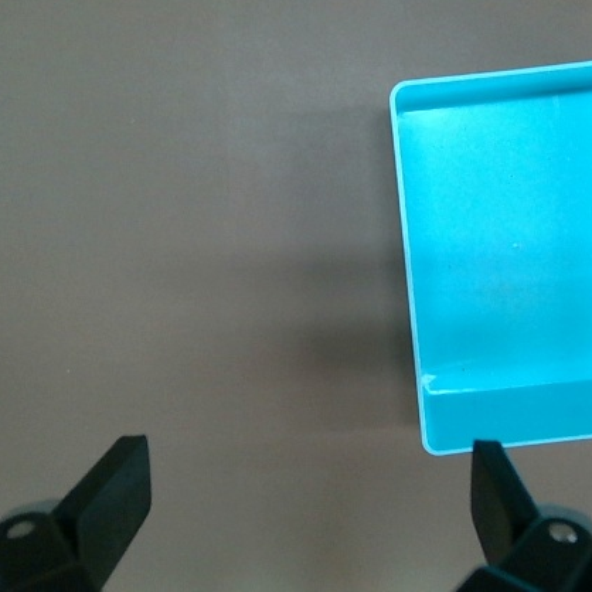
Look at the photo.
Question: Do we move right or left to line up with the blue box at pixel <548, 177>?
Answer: right

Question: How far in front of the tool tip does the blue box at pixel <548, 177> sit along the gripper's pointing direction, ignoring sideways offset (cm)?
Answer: 38.6 cm

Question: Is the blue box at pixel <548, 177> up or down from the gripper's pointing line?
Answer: up

